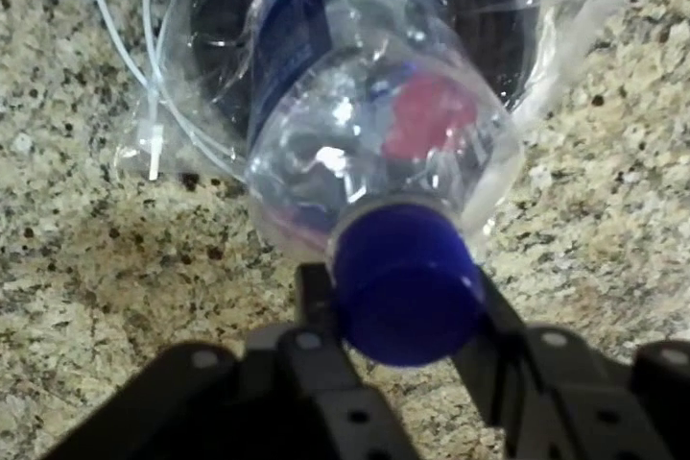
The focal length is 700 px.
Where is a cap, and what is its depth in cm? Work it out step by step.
Location: (405, 273)
Endpoints: (397, 205), (420, 365)
Span in the image = sqrt((420 - 397)**2 + (365 - 205)**2) = 162 px
Actual span ~ 3.4 cm
Distance from the camera = focal length * actual span / span in the image = 700 * 3.4 / 162 = 14.7 cm
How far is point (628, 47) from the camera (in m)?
0.293
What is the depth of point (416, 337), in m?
0.144
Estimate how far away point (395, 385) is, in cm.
39.0
